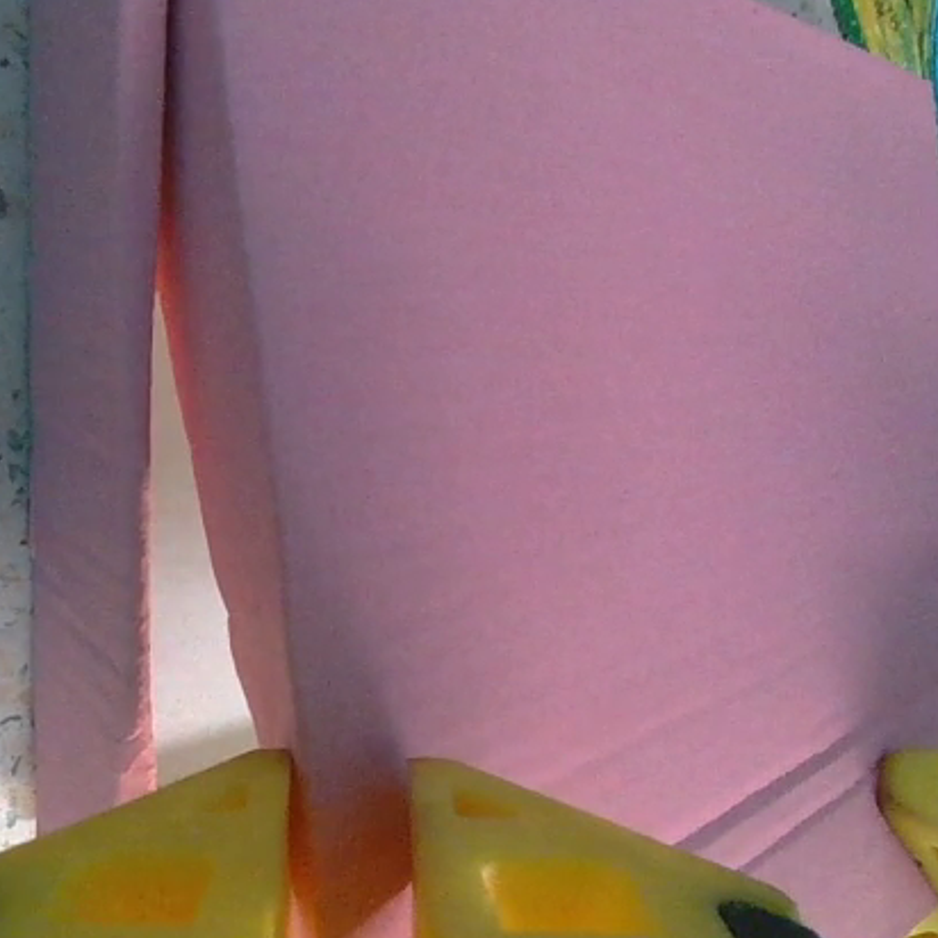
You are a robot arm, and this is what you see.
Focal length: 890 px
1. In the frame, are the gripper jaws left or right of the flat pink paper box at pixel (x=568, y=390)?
left
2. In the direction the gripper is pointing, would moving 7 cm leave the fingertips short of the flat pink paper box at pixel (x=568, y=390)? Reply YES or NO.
NO
